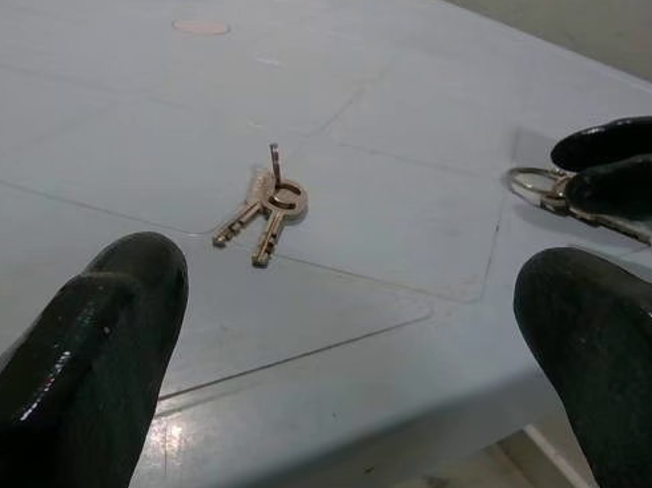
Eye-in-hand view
Find the distance between the spot at (463, 380) and the camera. Report lengths in centimeters. Just the number. 17.8
Distance from the spot at (119, 462) to the spot at (185, 23) (centimeters)? Just the number. 44.9
From the spot at (532, 169), how far is the spot at (399, 443) (centimeters)? Just the number. 20.3
How much distance separates the camera from the spot at (595, 387) (centimeters)? Just the number. 8.1
Ranking the spot at (532, 169) and the spot at (399, 443) by distance from the camera, which comes out farther? spot at (532, 169)
Need the camera-distance difference: the spot at (185, 23) minus the spot at (301, 253). Report lengths in centimeters. Just the number. 23.7
Guess how far the spot at (119, 462) is from the lens. Report lengths in centimeters. Just the number. 7.5
